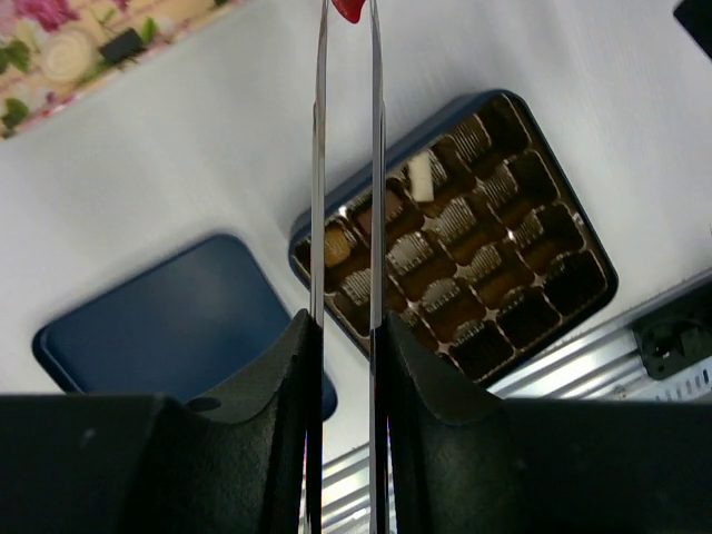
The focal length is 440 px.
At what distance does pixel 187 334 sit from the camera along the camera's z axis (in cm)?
34.9

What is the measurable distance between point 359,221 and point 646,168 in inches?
9.67

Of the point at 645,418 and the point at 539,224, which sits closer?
the point at 645,418

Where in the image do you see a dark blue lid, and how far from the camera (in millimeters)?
(156, 323), 342 millimeters

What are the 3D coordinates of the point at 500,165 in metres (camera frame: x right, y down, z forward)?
(0.099, -0.072, 0.302)

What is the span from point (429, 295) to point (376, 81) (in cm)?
16.6

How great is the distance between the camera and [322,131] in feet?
1.027

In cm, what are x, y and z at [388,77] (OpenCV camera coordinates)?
(2.3, -13.7, 31.0)

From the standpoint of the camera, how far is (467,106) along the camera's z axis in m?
0.271

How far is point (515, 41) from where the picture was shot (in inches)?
12.32

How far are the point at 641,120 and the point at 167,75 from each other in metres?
0.357

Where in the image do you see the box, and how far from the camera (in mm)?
(467, 245), 321 mm

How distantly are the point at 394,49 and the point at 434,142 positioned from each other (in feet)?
0.273

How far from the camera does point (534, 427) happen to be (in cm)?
3.3

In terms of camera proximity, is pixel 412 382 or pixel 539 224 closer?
pixel 412 382

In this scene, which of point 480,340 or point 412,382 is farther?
point 480,340

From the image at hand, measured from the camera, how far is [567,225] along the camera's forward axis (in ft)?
1.029

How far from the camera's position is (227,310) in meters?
0.347

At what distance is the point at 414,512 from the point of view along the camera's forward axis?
7.0 centimetres
